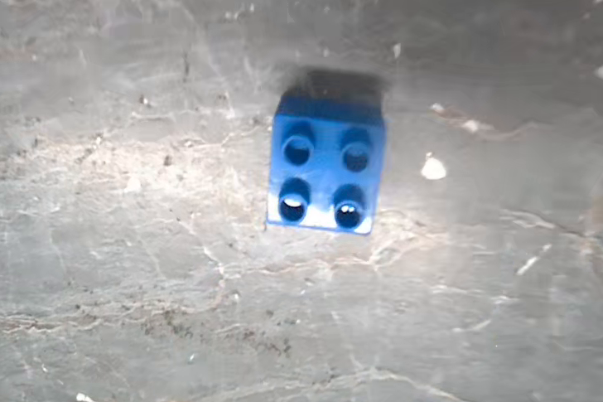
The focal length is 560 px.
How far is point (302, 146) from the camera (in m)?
0.15
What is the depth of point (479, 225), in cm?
18.2
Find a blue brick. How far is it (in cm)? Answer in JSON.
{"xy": [326, 159], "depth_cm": 15.6}
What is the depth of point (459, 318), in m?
0.20
